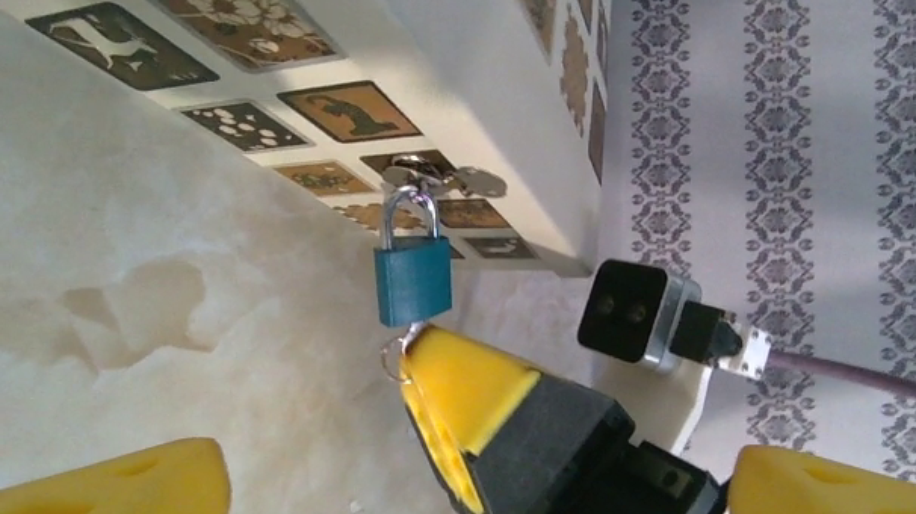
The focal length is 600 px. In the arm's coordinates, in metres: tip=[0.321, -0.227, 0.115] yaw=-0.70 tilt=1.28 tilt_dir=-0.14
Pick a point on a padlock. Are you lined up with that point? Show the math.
Padlock: at (411, 281)
Where the gripper would land if it went straight down: (39, 423)
Offset right in the image ≈ 0.071 m
Offset up in the image ≈ 0.034 m
Image right, in the arm's axes = (cos(yaw), sin(yaw)) = (cos(-0.70), sin(-0.70)) = (0.765, -0.644)
Image up, in the arm's axes = (-sin(yaw), cos(yaw)) = (0.644, 0.765)
Move = offset right * image right + offset up * image up = 0.071 * (0.765, -0.644) + 0.034 * (0.644, 0.765) = (0.076, -0.020) m
Goal = tip + move = (0.321, -0.227) + (0.076, -0.020) = (0.397, -0.247) m
Distance to move = sqrt(0.076^2 + (-0.020)^2) = 0.079 m
Lined up (within 0.02 m)? 0.079 >= 0.02, so no
